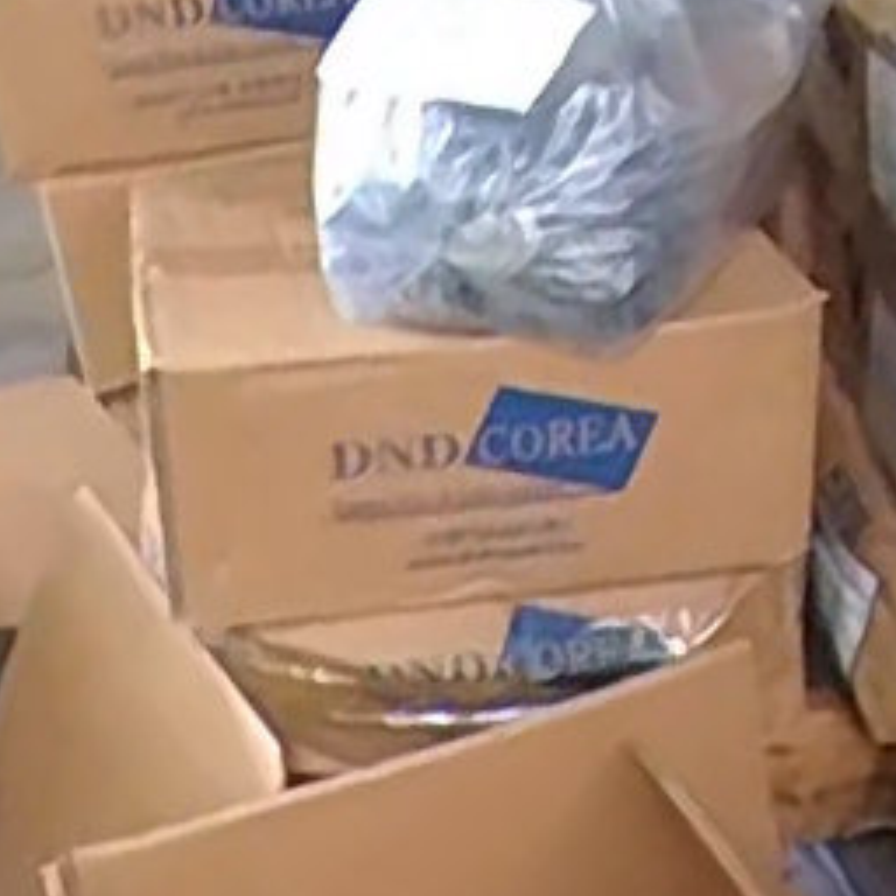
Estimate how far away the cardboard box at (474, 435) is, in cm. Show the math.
Edge pixels: (140, 392), (817, 392)
Physical size ≈ 36.7 cm
Apparent size = 817 - 140 = 677 px
Focal length ≈ 1990 px
Distance = focal length × physical size / apparent size = 1990 × 36.7 / 677 = 107.9 cm
